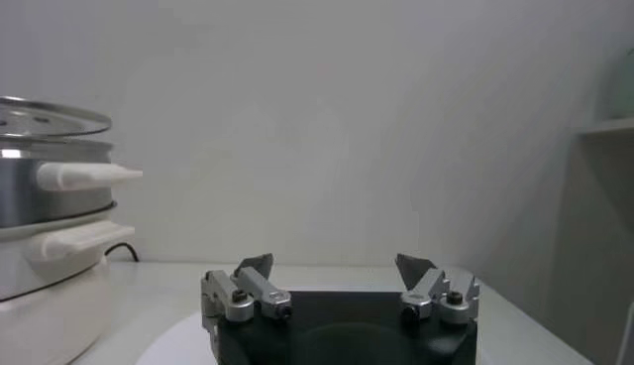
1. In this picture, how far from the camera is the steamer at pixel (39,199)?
10.4 inches
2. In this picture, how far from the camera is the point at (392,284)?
21.7 inches
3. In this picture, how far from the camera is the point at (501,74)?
24.1 inches
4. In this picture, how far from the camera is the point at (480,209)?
25.1 inches
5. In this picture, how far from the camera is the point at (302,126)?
24.6 inches
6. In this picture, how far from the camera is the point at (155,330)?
15.3 inches
